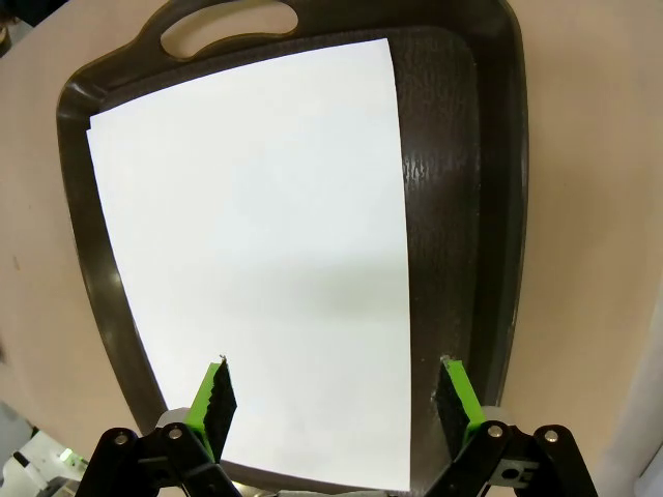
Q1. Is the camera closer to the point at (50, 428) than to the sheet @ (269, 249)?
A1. no

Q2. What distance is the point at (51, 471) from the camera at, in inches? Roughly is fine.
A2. ~24 inches

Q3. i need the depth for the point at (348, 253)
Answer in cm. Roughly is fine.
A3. ~20 centimetres

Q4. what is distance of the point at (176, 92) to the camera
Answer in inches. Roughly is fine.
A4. ~8 inches

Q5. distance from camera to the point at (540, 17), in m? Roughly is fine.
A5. ~0.13 metres

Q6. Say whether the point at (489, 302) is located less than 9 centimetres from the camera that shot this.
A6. no

